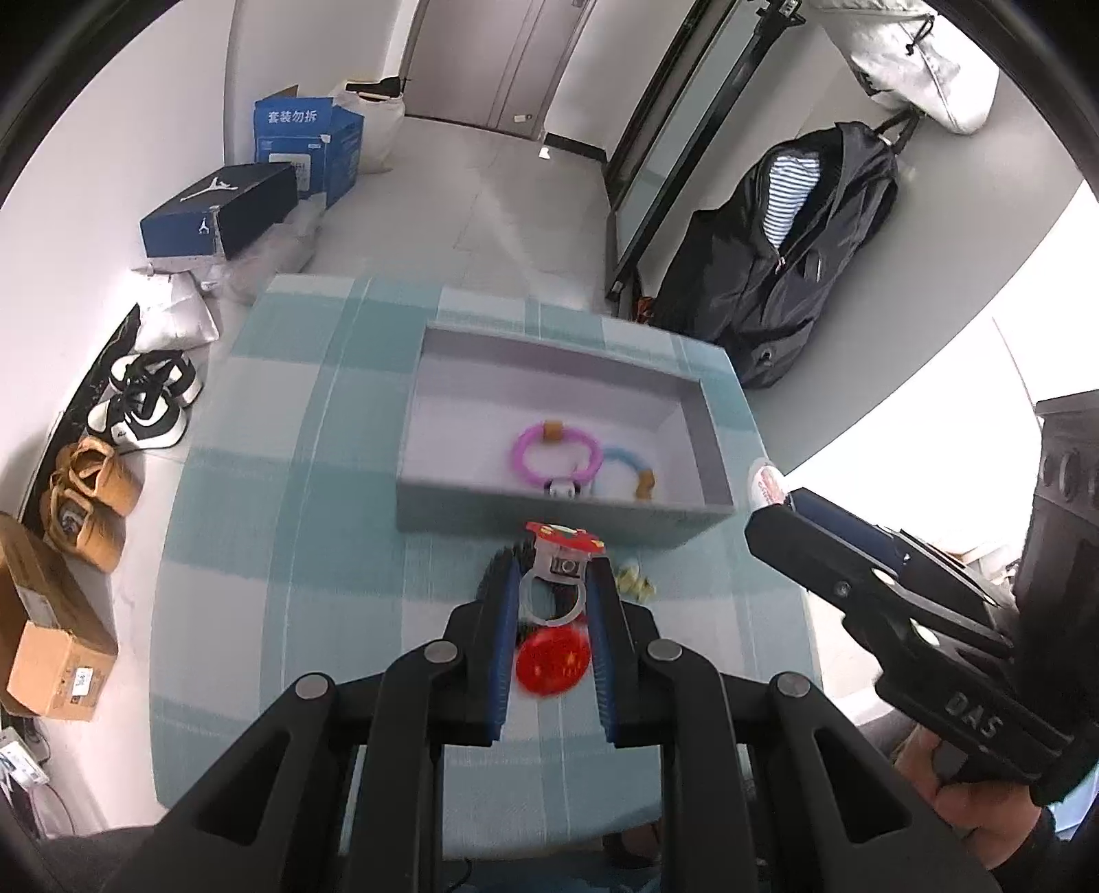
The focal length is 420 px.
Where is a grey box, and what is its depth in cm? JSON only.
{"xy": [479, 385], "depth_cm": 25.8}
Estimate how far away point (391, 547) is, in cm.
21.2
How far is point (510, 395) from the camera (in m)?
0.268
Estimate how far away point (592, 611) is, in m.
0.095
